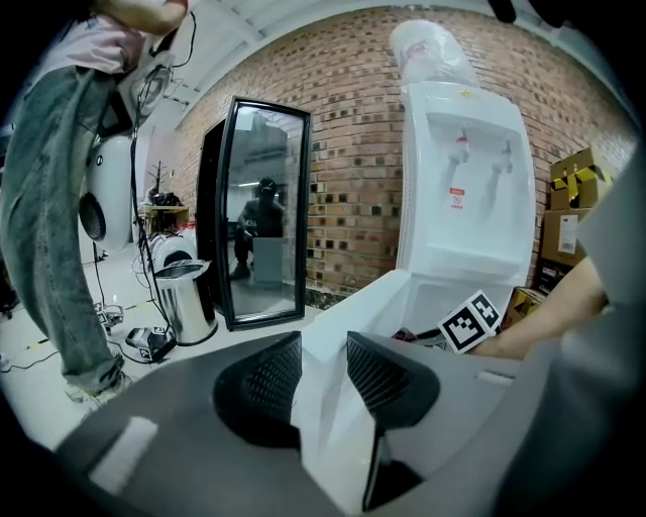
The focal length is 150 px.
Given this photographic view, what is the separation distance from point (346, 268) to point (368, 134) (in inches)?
26.99

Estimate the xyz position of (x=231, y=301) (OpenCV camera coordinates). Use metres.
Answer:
(-0.387, 0.190, 0.588)

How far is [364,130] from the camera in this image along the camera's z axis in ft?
1.996

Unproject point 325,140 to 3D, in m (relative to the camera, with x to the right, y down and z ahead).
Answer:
(0.022, -0.628, 0.701)

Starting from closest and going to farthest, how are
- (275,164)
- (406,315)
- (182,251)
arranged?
(406,315) < (275,164) < (182,251)

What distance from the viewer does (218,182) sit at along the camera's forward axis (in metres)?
0.471

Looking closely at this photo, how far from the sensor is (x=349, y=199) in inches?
28.11

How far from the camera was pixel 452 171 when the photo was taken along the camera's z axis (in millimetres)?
234

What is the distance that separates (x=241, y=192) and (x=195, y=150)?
1757 millimetres

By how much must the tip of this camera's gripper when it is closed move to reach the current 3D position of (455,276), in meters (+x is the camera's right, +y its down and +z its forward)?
(0.257, -0.016, 0.132)

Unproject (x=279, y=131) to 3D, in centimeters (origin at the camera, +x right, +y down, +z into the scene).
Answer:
(-18.8, -56.0, 55.0)

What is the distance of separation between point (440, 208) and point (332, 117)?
798 mm

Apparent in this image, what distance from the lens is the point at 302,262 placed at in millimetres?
693

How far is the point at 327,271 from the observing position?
2.731 ft

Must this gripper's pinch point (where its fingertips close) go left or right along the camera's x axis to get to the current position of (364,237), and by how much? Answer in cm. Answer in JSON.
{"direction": "right", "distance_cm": 20.2}

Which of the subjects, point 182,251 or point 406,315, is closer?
point 406,315

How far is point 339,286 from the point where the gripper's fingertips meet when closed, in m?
0.719

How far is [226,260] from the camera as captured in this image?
0.549m

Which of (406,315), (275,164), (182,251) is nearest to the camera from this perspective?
(406,315)

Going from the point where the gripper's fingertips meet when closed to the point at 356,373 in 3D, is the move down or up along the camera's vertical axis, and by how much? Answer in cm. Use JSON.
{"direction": "down", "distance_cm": 2.2}

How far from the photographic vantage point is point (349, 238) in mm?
750

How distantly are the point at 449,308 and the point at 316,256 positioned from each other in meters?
0.662

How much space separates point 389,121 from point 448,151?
1.772 feet

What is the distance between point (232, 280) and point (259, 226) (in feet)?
0.840

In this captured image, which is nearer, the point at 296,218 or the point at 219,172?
the point at 219,172

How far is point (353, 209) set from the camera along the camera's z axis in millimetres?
715

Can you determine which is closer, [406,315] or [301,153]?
[406,315]
